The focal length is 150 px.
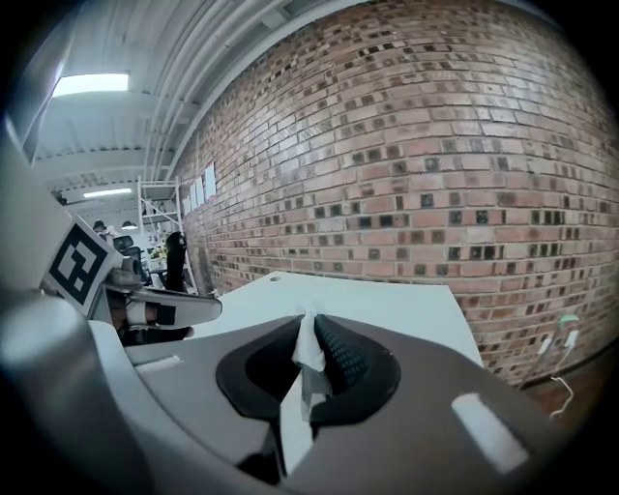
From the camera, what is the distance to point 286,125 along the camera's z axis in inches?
23.62

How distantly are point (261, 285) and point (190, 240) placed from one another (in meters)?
1.867

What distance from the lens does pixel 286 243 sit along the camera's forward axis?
73.7 cm

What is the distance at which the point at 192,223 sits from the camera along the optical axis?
1520mm

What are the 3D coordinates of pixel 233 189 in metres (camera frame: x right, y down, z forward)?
(-0.546, -0.386, 0.908)

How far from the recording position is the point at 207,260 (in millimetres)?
1410

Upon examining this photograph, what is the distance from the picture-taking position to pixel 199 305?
0.127m

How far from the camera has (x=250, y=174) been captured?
79.1 centimetres

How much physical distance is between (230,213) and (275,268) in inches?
21.63

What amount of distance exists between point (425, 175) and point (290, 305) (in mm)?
610

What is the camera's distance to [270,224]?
0.775 m

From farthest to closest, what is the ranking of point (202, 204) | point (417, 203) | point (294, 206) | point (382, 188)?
point (202, 204), point (294, 206), point (382, 188), point (417, 203)

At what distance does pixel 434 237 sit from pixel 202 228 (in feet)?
6.024

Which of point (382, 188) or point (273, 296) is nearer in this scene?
point (382, 188)

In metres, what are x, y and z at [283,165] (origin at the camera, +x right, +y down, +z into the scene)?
(-0.137, -0.384, 0.655)

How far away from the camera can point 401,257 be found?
47.1 cm

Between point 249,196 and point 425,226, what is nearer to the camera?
point 425,226
